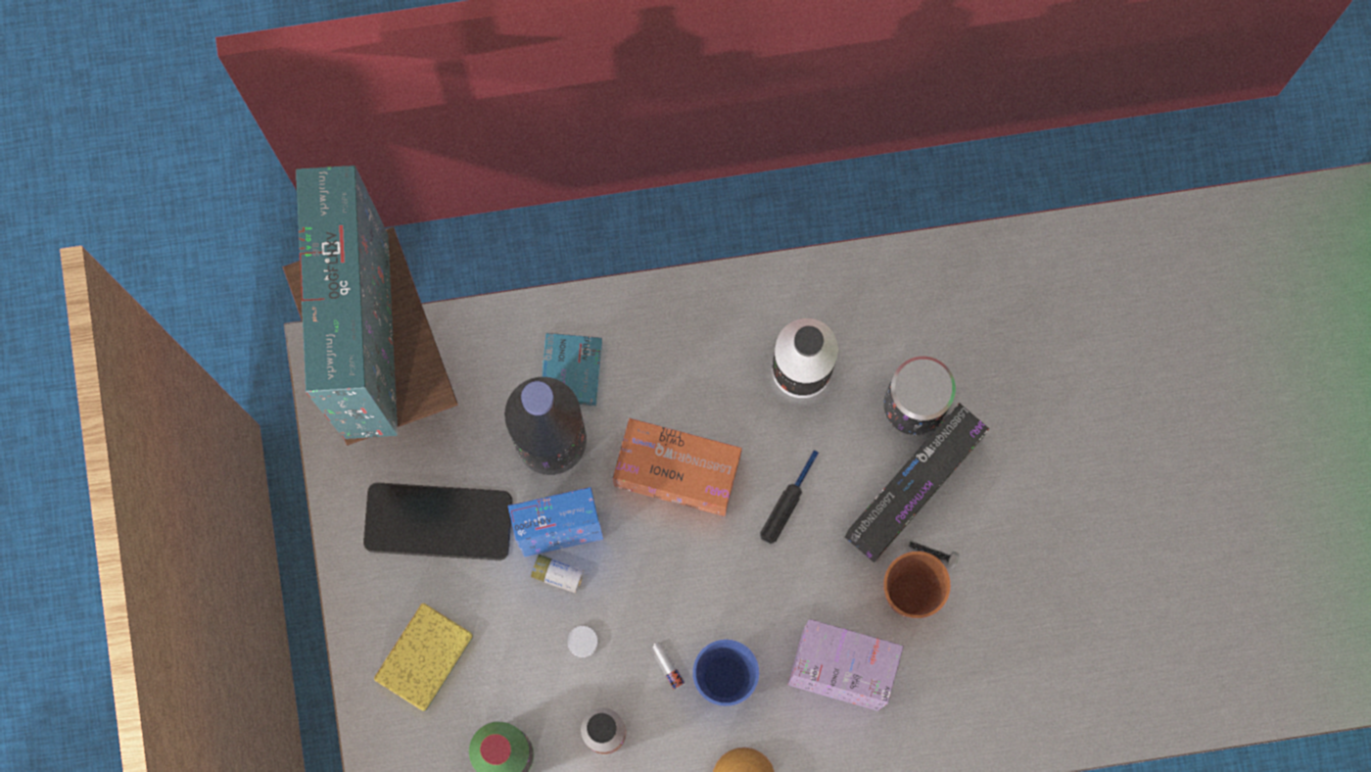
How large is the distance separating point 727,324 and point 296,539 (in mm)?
913

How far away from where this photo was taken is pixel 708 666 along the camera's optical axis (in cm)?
314.9

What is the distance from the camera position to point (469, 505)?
317.1 cm

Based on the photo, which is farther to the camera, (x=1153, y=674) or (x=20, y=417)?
(x=20, y=417)

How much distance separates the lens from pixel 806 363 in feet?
10.02

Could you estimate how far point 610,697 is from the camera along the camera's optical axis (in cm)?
314.9

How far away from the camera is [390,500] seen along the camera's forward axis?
124.86 inches

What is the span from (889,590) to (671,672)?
244 mm

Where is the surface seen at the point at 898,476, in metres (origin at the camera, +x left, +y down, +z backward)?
(-0.219, 0.093, -3.101)

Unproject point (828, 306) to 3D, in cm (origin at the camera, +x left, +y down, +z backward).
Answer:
(-15.2, -8.5, -321.2)

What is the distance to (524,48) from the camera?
3202 millimetres

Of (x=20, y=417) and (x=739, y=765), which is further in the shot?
(x=20, y=417)

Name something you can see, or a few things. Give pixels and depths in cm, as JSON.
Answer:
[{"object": "can", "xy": [919, 395], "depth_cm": 307.4}, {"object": "box", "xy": [574, 363], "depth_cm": 318.2}]

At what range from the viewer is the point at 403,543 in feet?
10.38

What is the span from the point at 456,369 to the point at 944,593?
0.57 m

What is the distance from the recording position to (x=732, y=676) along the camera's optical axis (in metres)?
3.15

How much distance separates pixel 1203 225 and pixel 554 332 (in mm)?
701
